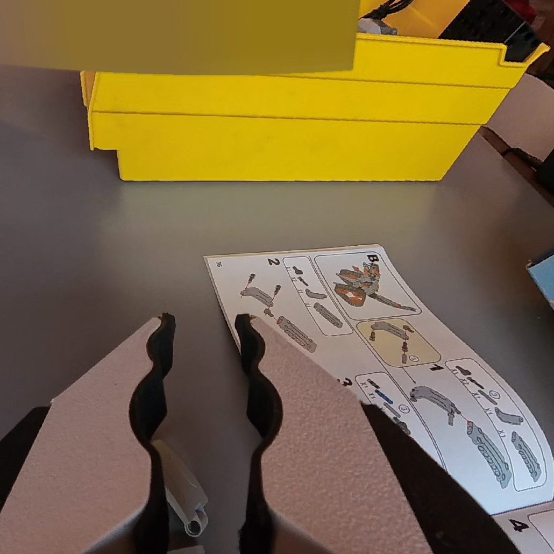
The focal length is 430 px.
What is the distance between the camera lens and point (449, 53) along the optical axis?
316mm

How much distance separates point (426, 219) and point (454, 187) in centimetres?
6.6

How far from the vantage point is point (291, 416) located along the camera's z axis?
8.9 centimetres

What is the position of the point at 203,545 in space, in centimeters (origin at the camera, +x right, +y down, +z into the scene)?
(-2.8, 10.4, 15.1)

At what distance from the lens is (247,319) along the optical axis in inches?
5.13

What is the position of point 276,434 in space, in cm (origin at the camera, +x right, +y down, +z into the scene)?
(0.0, 3.2, 8.5)

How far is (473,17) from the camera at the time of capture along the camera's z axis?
359mm

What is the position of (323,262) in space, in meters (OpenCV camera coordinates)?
(0.028, -0.007, 0.296)

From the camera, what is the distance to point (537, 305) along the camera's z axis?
1.023 ft

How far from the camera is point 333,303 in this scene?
26.7 centimetres

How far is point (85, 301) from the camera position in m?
0.226

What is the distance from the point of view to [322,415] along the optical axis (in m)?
0.091

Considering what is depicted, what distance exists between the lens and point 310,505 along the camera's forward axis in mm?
68
